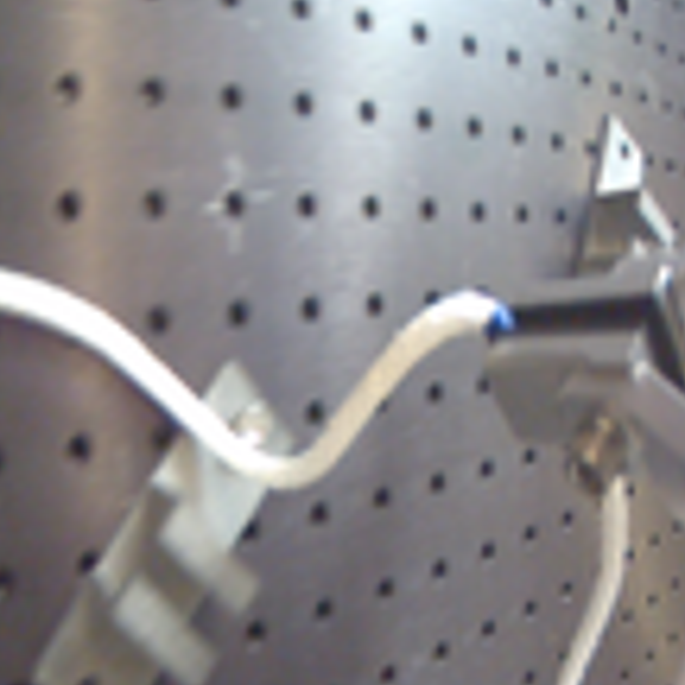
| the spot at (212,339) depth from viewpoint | 0.193 m. |
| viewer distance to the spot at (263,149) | 0.201 m. |
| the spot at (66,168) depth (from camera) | 0.169 m. |
